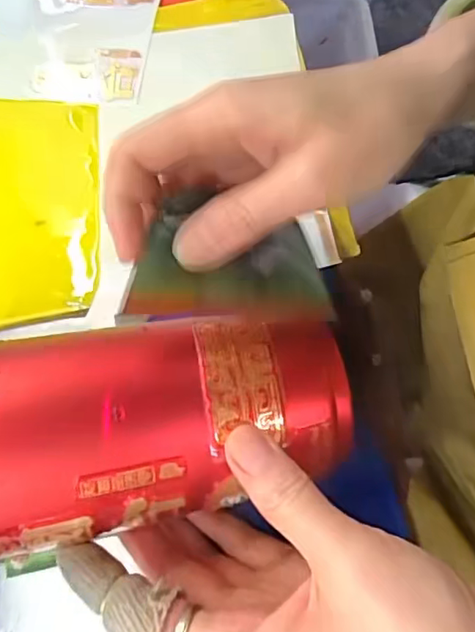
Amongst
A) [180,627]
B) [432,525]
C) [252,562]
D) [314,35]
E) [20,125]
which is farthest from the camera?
[314,35]

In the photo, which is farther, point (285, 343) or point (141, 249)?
point (285, 343)

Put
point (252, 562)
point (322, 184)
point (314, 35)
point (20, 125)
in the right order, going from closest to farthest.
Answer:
1. point (322, 184)
2. point (252, 562)
3. point (20, 125)
4. point (314, 35)

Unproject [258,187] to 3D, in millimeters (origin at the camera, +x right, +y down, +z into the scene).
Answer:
(8, -50, 199)

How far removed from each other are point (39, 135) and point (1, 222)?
0.073 m

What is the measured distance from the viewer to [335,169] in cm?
19.3

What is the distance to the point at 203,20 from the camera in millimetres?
393

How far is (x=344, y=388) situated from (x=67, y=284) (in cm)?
20.5

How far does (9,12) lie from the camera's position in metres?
0.409

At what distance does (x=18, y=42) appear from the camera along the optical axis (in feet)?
1.308

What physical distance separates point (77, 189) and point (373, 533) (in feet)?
0.958

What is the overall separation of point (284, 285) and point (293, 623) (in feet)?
0.386

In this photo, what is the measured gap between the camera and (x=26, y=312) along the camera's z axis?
1.179 ft

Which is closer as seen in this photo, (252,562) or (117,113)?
(252,562)

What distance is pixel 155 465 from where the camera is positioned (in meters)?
0.215

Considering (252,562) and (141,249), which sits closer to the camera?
(141,249)

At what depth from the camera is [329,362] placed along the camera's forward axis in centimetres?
24.6

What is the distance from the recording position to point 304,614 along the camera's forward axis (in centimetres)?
19.9

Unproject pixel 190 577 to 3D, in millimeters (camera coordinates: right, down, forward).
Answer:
(-20, 106, 245)

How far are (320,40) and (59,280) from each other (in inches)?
36.06

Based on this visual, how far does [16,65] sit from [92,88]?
70 millimetres

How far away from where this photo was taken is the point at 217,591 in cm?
23.8

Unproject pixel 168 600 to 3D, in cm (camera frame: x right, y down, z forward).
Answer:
(-2.6, 10.1, 21.7)
